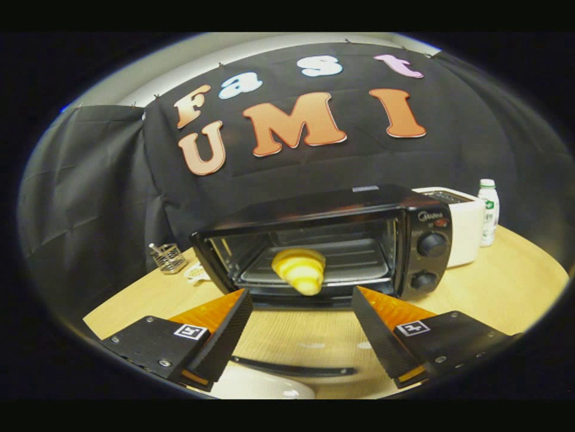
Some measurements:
white toaster (x, y) ... [466, 225]
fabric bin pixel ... can't see any fabric bin
